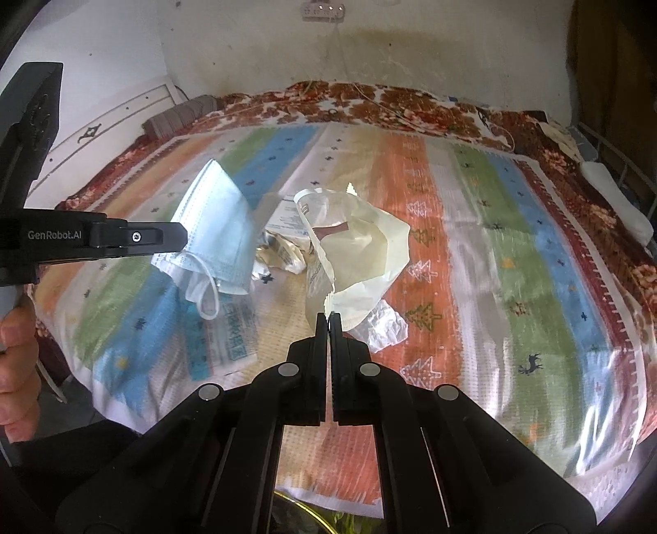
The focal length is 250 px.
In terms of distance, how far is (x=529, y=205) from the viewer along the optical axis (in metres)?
0.417

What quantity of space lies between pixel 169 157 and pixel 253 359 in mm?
790

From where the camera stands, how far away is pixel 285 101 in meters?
0.916

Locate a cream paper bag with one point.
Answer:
[361,247]

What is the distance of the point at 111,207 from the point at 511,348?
35.30 inches

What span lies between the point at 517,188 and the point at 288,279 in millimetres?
569

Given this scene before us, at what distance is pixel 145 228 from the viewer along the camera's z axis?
0.115 meters

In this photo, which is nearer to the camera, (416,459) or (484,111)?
(416,459)

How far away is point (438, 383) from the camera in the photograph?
0.686 feet

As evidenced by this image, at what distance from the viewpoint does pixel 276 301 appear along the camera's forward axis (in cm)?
28.4

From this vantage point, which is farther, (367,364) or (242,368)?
(242,368)

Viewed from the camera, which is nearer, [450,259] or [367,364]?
[367,364]

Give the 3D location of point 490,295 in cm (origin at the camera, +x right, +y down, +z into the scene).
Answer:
(21.4, 4.6, 27.6)

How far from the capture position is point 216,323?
0.263 m

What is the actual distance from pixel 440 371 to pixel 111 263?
53.8 cm

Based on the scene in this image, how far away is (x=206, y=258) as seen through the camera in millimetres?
158

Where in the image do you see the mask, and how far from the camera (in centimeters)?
(218, 222), 16.6 centimeters

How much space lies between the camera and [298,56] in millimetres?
865

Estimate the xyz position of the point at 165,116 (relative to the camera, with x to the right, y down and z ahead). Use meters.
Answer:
(-0.783, -0.701, 0.896)
